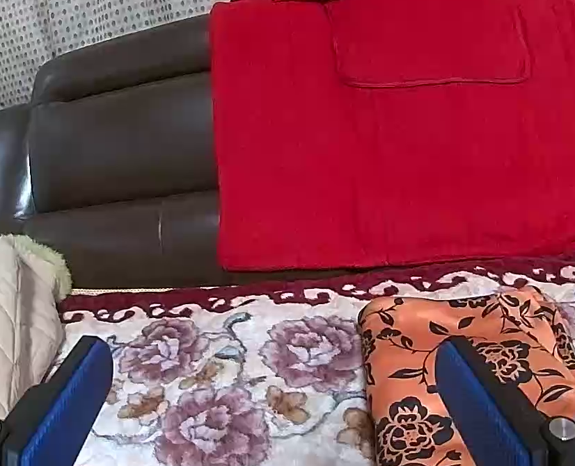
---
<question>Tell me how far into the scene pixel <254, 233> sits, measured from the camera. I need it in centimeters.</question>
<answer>73.4</answer>
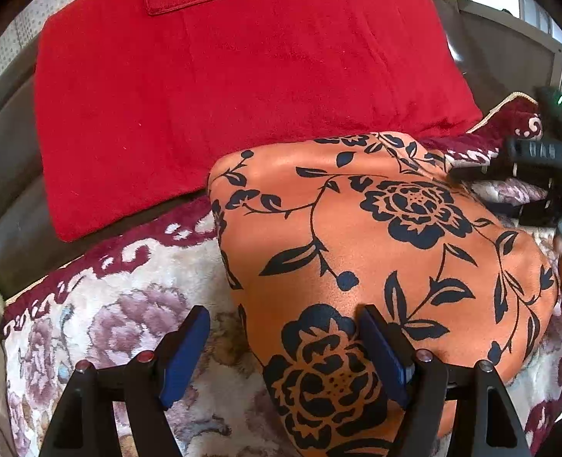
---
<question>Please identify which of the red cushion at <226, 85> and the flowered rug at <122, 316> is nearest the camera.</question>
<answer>flowered rug</answer>
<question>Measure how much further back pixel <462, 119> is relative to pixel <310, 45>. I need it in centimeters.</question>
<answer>5.8</answer>
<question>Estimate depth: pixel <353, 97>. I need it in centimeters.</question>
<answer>31.3</answer>
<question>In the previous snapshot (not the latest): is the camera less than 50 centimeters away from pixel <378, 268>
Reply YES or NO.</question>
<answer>NO</answer>
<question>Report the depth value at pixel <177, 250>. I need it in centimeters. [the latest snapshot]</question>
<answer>23.1</answer>
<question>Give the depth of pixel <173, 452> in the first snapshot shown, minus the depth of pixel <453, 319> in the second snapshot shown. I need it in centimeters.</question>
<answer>33.0</answer>
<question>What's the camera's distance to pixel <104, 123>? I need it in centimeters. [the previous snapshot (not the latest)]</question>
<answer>81.9</answer>
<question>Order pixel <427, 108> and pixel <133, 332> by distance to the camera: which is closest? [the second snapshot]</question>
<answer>pixel <133, 332></answer>
